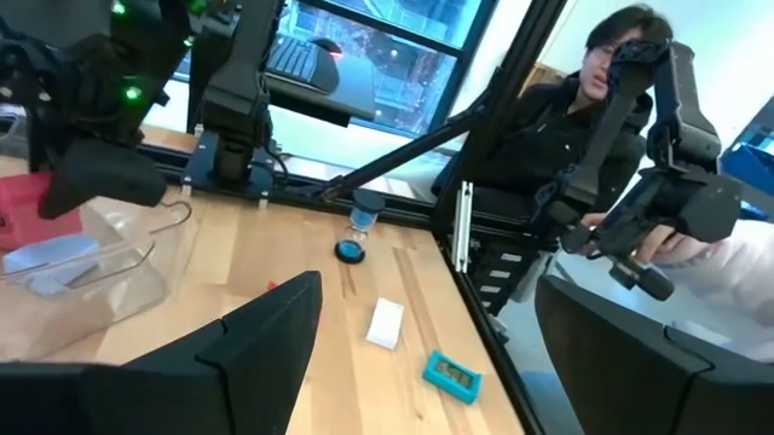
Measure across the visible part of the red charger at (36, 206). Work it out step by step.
Actual size ≈ 5.9 cm
Endpoints: (31, 174), (42, 241)
Size in the image = √((42 - 31)² + (241 - 174)²) = 68 px
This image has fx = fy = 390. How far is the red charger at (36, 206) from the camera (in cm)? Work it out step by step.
Depth = focal length × actual size / size in the image = 390 × 5.9 / 68 = 33.8 cm
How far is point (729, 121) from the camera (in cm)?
267.6
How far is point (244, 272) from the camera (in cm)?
47.8
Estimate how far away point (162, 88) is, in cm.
32.4
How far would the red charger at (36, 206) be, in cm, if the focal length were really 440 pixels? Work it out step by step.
Depth = focal length × actual size / size in the image = 440 × 5.9 / 68 = 38.2 cm
